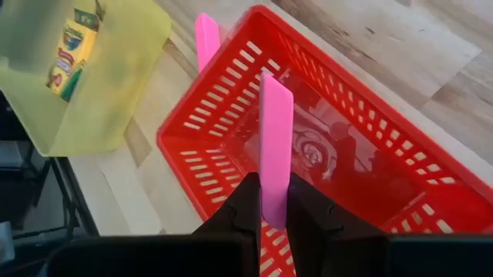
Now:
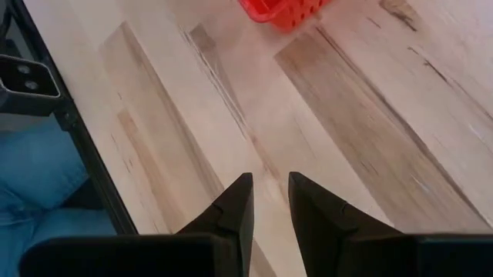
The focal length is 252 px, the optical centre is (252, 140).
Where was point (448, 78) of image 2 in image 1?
out of view
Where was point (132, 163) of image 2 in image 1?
out of view
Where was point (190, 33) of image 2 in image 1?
hidden
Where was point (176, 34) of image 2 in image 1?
hidden
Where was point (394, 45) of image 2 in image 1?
out of view
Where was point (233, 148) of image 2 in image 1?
out of view
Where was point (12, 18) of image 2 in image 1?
[77, 211]
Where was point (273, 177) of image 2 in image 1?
out of view
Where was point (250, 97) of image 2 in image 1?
out of view
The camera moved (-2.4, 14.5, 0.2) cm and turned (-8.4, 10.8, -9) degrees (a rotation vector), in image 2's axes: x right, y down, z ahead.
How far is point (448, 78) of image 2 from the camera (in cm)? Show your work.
Match in image 1: out of view, so can't triangulate
Depth: about 15.2 cm
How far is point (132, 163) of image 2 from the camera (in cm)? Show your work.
Match in image 1: out of view, so can't triangulate
Depth: about 22.5 cm
